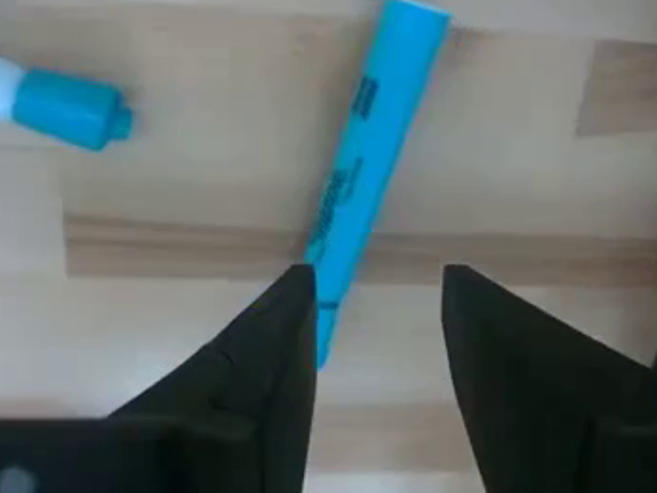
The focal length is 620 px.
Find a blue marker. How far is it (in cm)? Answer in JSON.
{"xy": [357, 174], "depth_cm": 16.6}
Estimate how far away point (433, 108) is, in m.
0.179
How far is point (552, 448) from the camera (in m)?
0.066
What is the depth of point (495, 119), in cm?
18.2
